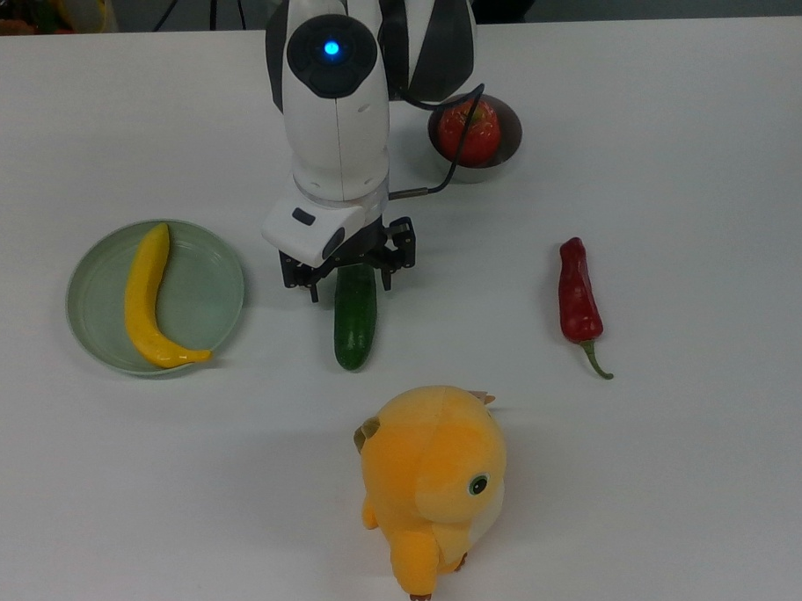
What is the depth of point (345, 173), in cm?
64.5
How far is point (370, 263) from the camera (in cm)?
82.1
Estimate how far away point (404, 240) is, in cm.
80.5
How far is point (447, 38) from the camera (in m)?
0.652
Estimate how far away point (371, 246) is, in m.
0.769
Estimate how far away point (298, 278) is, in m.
0.840
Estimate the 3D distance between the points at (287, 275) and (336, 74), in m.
0.287
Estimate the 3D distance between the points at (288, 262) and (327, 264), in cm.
4.0
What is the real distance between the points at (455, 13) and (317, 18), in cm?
12.4
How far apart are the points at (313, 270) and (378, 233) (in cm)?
9.7
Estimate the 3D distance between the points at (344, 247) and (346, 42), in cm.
21.6
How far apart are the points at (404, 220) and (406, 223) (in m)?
0.004
